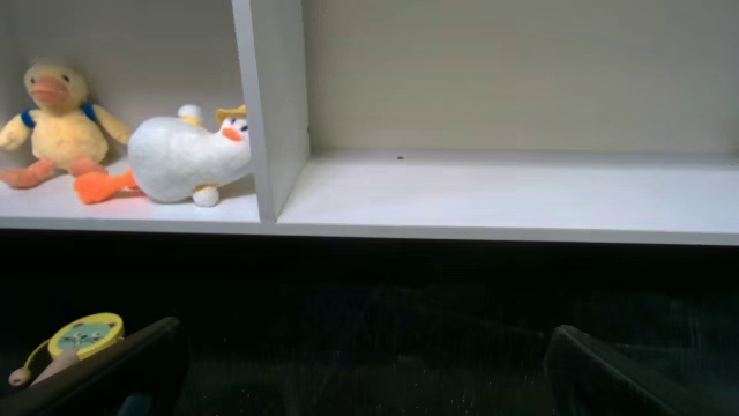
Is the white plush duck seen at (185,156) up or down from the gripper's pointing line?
down
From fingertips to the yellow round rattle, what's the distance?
31.5 cm
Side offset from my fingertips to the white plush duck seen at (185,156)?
16.3 cm left
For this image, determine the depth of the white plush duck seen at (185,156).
32.7 cm
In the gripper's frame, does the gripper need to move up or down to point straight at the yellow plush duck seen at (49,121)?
down
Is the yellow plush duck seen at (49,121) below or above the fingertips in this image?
above
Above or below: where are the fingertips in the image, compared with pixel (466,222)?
below
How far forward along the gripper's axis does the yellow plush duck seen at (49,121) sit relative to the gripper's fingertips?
30.1 cm
